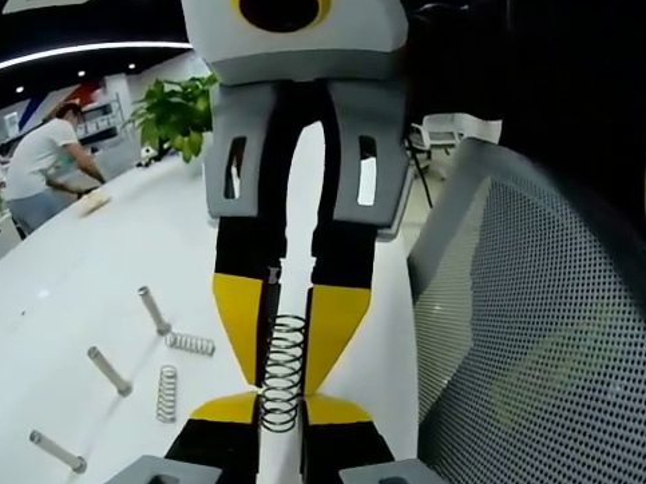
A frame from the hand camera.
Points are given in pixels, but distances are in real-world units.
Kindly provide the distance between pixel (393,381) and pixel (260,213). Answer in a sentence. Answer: Measured point to point, pixel (393,381) and pixel (260,213) are 17.5 cm apart.
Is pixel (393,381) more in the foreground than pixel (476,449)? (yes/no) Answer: no
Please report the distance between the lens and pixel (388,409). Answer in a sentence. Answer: Pixel (388,409) appears at a camera distance of 18.0 cm.
